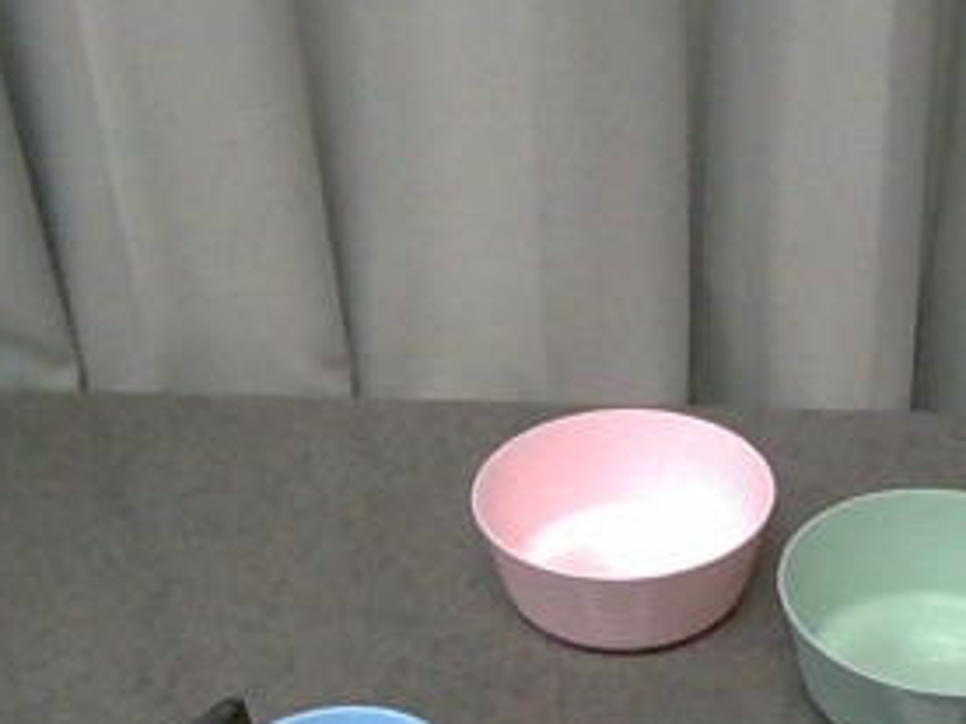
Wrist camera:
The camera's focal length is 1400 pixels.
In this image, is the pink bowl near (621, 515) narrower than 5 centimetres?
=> no
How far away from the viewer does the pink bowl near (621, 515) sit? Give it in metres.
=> 0.609 metres, roughly.
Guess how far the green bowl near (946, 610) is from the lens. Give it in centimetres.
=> Depth: 55.1 centimetres.
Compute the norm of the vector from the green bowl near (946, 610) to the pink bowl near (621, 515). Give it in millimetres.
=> Looks like 147 millimetres.
